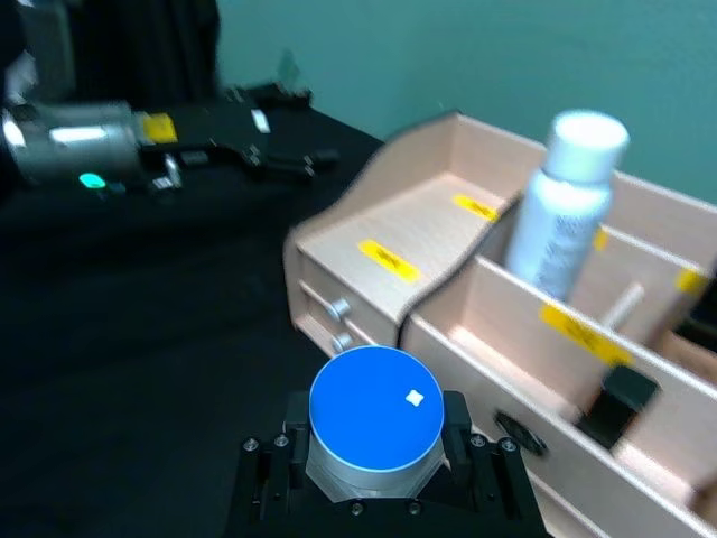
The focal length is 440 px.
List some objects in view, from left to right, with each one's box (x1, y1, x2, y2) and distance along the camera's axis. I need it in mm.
1. wooden desk organizer: [285, 114, 717, 538], 310 mm
2. white bottle: [506, 110, 630, 300], 227 mm
3. black rectangular object: [576, 365, 659, 449], 180 mm
4. white stick: [600, 282, 644, 331], 245 mm

